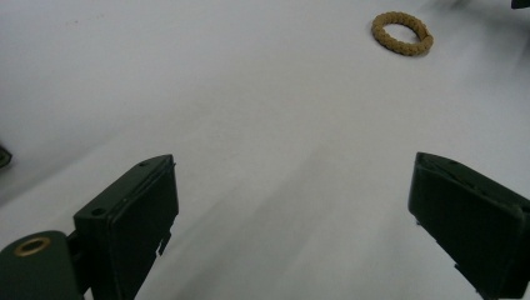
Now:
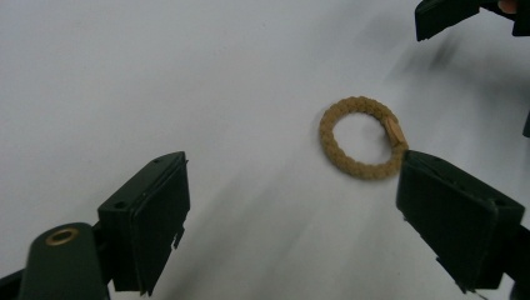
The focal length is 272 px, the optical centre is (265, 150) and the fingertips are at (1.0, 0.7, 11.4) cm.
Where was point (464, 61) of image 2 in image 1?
[477, 7]
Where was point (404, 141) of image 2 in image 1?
[430, 35]
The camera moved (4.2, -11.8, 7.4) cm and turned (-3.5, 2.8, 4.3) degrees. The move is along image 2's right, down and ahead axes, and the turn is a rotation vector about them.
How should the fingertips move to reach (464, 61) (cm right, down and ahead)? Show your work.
In image 1: (477, 7)
Lens distortion: small
Corrected for the turn = (477, 7) rotated by (3.5, -2.8, -4.3) degrees = (452, -25)
Shift in y = -25 - 61 = -86 px
Pixels from centre = -25 - 150 = -175 px
Depth = (focal length × move down - pixels from centre × move ahead) / shift = (272 × (-11.8) - (-175) × 7.4) / (-86) = (-3209.6 - (-1295)) / (-86) = -1914.6 / (-86) = 22.3 cm
Right of the camera ≈ 16.5 cm
Down from the camera ≈ -7.3 cm
From the fingertips = (right, down, depth) - fingertips = (16.5, -7.3, 22.3) - (1.0, 0.7, 11.4) = (15.5, -8.0, 10.9) cm
Is that point where the fingertips would close? no
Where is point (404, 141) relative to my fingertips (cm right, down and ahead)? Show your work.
In image 1: (430, 35)
Lens distortion: small
Corrected for the turn = (430, 35) rotated by (3.5, -2.8, -4.3) degrees = (407, 7)
Shift in y = 7 - 141 = -134 px
Pixels from centre = 7 - 150 = -143 px
Depth = (focal length × move down - pixels from centre × move ahead) / shift = (272 × (-11.8) - (-143) × 7.4) / (-134) = (-3209.6 - (-1058.2)) / (-134) = -2151.4 / (-134) = 16.1 cm
Right of the camera = (x - centre x) × depth / focal length = (404 - 265) × 16.1 / 272 = 8.2 cm
Down from the camera = (y - centre y) × depth / focal length = (141 - 150) × 16.1 / 272 = -0.5 cm
From the fingertips = (right, down, depth) - fingertips = (8.2, -0.5, 16.1) - (1.0, 0.7, 11.4) = (7.2, -1.2, 4.7) cm
Is that point where the fingertips would close? no
